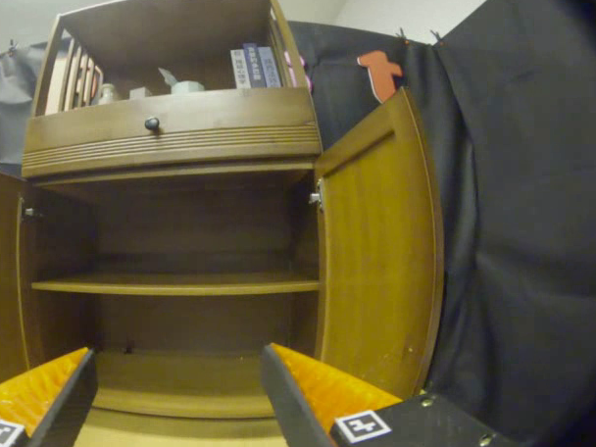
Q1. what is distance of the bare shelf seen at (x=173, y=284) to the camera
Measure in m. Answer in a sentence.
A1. In this image, the depth of the bare shelf seen at (x=173, y=284) is roughly 0.62 m.

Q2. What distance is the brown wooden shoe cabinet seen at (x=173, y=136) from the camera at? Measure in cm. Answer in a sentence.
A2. Seen from the camera, the brown wooden shoe cabinet seen at (x=173, y=136) lies at a depth of 55 cm.

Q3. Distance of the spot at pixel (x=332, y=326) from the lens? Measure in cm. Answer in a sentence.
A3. The spot at pixel (x=332, y=326) is at a depth of 57 cm.

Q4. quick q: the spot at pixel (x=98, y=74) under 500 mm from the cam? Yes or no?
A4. no

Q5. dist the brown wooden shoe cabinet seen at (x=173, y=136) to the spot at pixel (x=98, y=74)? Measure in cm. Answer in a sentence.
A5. The distance of the brown wooden shoe cabinet seen at (x=173, y=136) from the spot at pixel (x=98, y=74) is about 77 cm.

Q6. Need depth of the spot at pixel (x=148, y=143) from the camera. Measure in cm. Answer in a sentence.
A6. The camera sees the spot at pixel (x=148, y=143) at a depth of 53 cm.

